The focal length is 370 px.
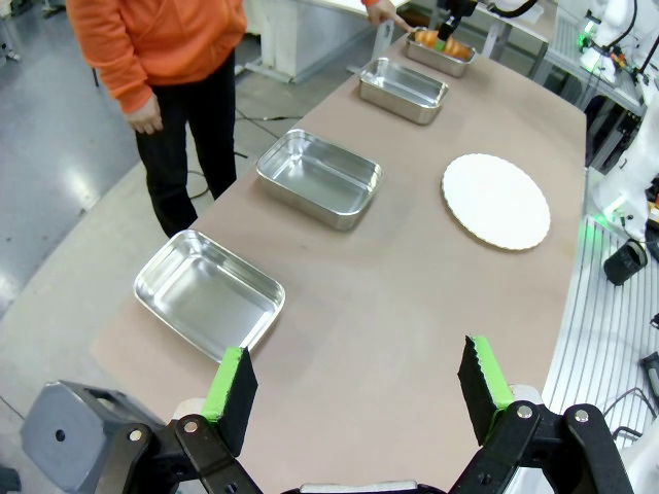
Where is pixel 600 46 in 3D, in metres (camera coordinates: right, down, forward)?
(1.368, -1.036, 1.308)

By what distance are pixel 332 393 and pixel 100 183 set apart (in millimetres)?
1844

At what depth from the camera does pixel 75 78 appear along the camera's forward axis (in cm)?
219.2

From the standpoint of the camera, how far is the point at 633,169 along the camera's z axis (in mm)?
723

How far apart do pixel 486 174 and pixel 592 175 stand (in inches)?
22.64

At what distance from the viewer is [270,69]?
88.79 inches

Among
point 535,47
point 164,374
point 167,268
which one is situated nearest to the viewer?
point 164,374

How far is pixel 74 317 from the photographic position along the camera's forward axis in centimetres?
136.5

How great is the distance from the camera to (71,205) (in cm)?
163.1

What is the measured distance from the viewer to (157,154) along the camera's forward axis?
100.4 centimetres

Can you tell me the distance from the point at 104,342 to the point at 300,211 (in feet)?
1.18

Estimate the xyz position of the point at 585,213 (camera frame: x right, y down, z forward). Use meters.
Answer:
(0.715, -0.109, 0.869)

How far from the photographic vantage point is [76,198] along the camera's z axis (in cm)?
165.9

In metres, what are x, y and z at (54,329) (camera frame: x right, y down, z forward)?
(-1.226, 0.345, 1.320)

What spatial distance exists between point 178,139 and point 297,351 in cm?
80.7

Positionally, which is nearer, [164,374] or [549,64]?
[164,374]

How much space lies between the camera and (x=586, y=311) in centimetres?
71.2

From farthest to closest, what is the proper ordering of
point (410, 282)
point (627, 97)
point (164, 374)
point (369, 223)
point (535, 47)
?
point (535, 47) > point (627, 97) > point (369, 223) > point (410, 282) > point (164, 374)

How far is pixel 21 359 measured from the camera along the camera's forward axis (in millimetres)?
1222

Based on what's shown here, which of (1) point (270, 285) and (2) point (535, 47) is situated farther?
(2) point (535, 47)

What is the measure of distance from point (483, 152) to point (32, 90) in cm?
326.3

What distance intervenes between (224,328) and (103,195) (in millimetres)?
1650

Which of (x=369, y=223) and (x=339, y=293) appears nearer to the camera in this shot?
(x=339, y=293)
